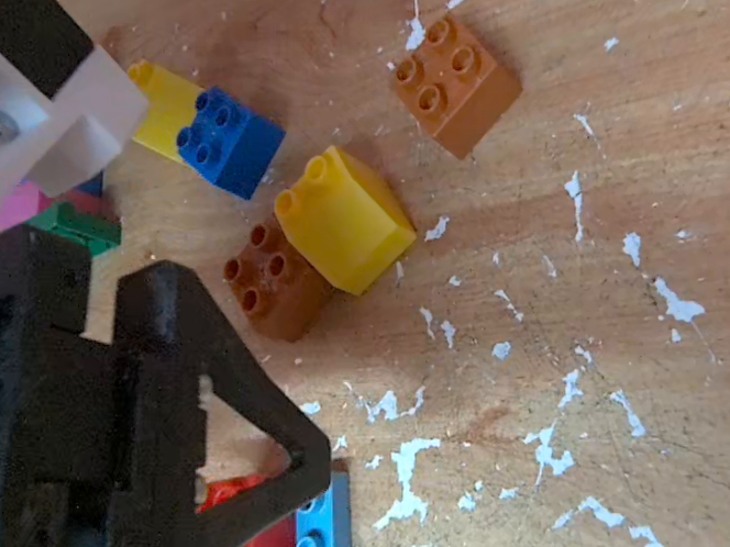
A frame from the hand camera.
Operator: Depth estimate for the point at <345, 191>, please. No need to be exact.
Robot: The camera is 26 cm from the point at <345, 191>.
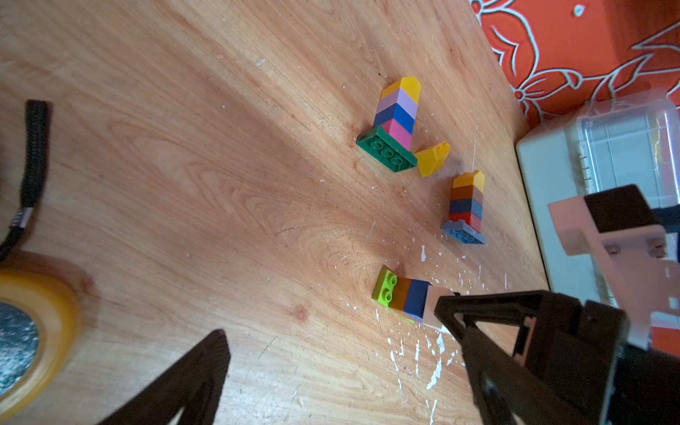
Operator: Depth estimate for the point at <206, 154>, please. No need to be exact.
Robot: The camera is 17 cm from the point at <206, 154>.
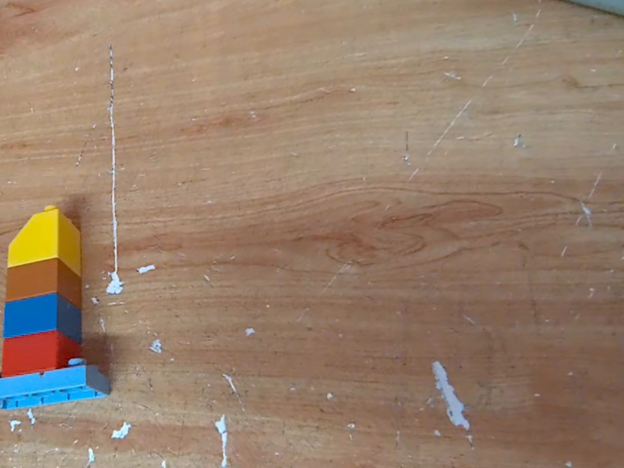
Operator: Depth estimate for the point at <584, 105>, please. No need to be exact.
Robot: The camera is 32 cm from the point at <584, 105>.
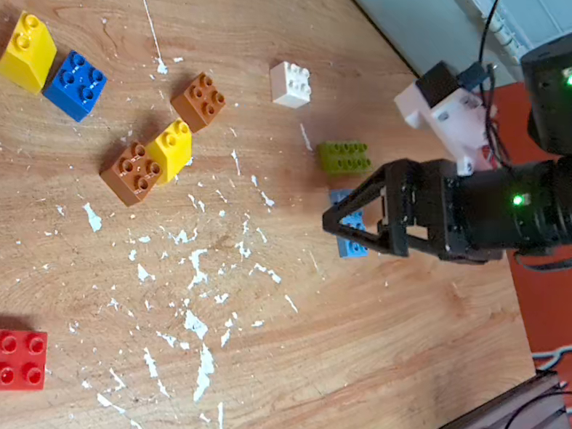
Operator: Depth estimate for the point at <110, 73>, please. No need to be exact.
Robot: The camera is 35 cm from the point at <110, 73>.
